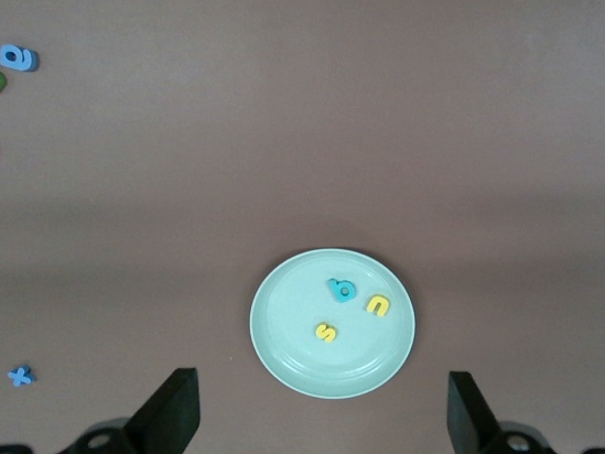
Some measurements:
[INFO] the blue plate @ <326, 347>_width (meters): 0.20
